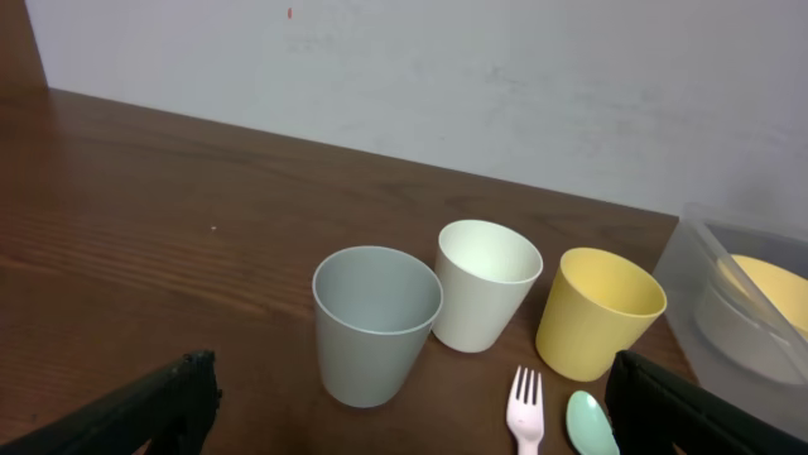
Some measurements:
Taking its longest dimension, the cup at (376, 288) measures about 4 inches.
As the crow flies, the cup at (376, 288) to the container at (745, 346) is 11 inches.
